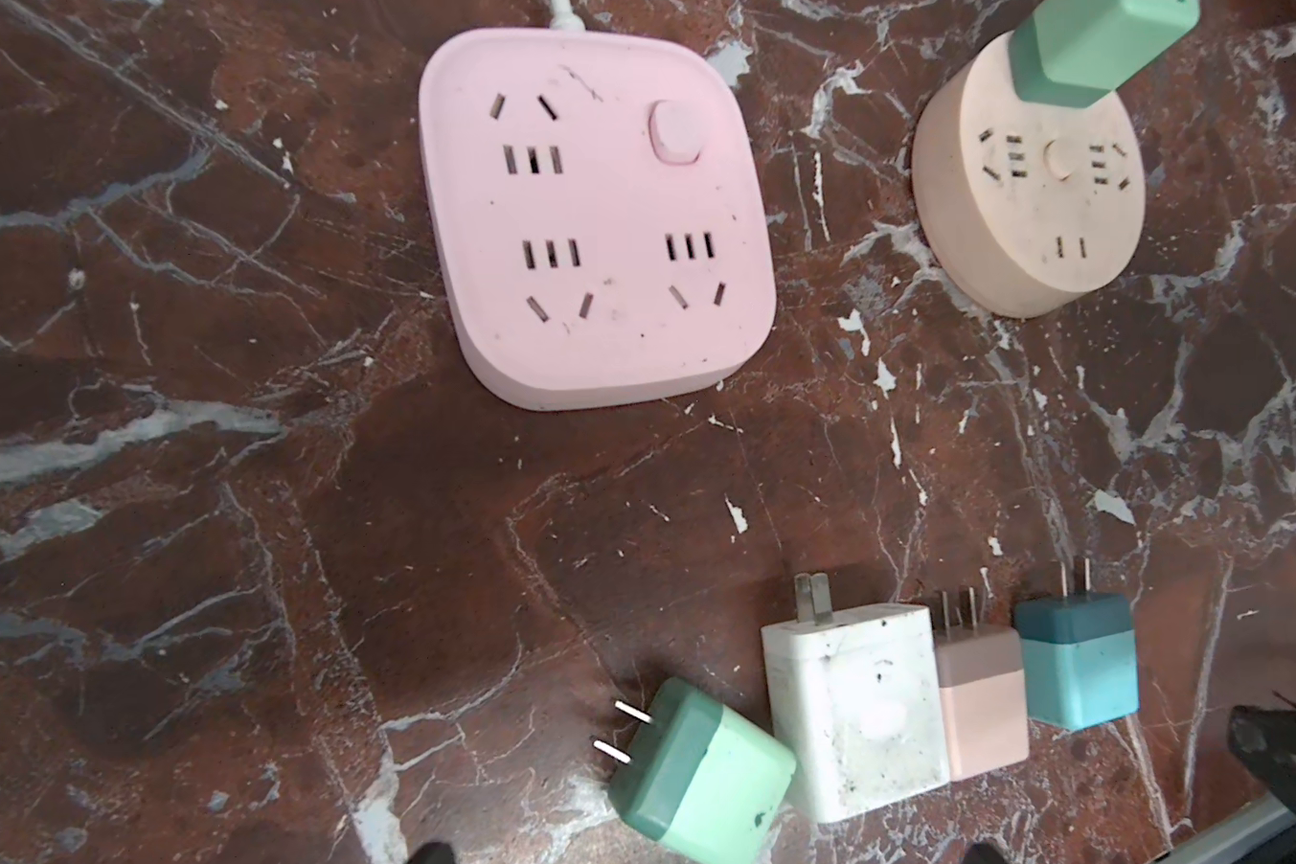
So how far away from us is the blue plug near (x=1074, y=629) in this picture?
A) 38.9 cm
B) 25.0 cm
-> B
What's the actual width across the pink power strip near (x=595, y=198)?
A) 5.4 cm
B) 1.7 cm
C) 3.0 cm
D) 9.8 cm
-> D
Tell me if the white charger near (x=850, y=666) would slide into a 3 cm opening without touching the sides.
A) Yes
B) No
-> B
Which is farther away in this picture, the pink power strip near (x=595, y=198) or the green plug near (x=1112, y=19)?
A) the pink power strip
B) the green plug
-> B
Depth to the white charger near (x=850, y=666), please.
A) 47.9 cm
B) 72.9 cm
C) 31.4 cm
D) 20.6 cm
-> D
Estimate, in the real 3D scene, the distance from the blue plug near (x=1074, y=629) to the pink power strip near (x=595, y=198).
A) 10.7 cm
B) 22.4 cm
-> B
